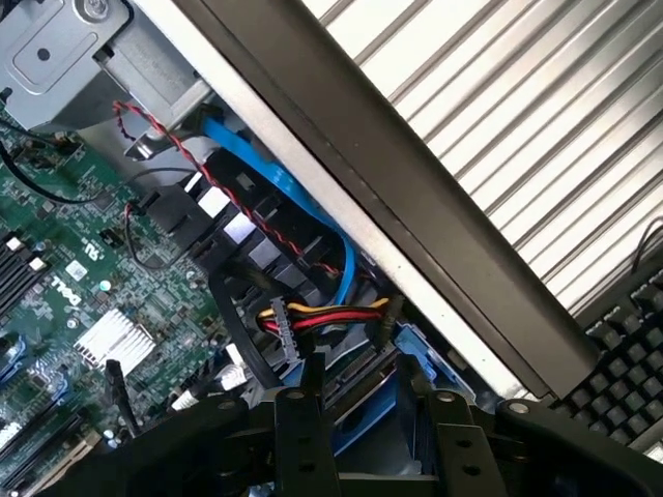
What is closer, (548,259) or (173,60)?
(173,60)

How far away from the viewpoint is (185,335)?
325mm

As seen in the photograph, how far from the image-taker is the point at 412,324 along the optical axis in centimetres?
19.2

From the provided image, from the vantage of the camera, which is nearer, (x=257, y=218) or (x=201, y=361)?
(x=257, y=218)

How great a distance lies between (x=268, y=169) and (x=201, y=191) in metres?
0.082

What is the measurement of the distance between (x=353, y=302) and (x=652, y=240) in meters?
0.293

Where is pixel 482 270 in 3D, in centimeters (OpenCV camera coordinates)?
(6.3, 0.7, 16.9)

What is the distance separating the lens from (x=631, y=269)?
355mm

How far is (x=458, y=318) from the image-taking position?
173 mm

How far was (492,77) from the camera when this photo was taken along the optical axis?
1.078 feet

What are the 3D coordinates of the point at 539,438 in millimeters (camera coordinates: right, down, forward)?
(48, 43, 94)

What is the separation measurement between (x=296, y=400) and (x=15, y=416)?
346mm

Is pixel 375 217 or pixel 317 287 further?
pixel 317 287

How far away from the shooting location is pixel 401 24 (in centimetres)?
31.9

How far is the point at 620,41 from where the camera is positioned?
0.330m

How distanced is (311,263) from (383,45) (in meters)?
0.201

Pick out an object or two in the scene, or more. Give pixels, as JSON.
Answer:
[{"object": "flat blue cable", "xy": [282, 177]}]

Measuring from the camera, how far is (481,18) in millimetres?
321
